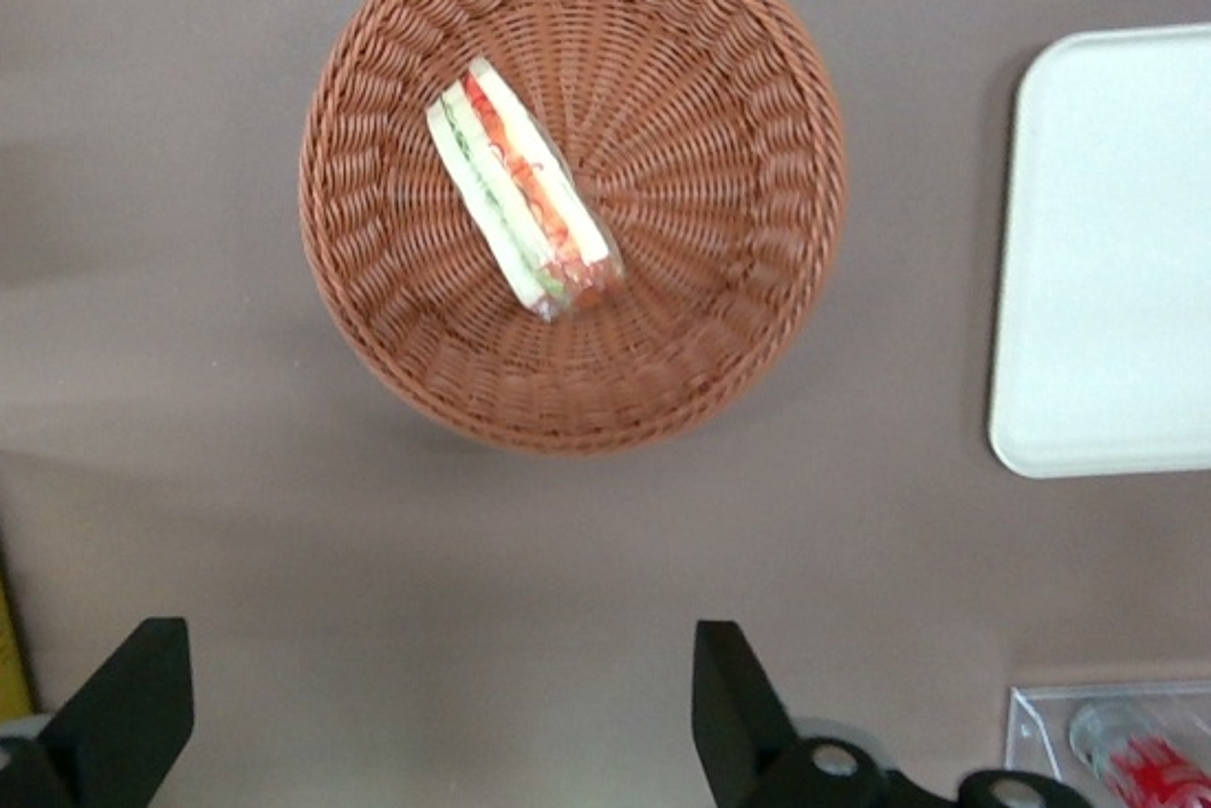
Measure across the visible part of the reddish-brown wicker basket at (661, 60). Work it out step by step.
Physical size ≈ 28.8 cm
Opposite edges: (309, 125), (838, 231)
Size in the image = √((838 − 309)² + (231 − 125)²) = 540 px
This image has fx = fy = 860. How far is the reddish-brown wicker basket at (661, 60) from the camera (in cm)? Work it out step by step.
Distance = focal length × physical size / size in the image = 860 × 28.8 / 540 = 45.9 cm
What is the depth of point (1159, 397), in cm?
53.4
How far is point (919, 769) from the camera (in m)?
0.614
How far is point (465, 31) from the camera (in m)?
0.478
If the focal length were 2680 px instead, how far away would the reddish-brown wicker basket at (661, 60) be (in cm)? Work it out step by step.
Distance = focal length × physical size / size in the image = 2680 × 28.8 / 540 = 142.9 cm
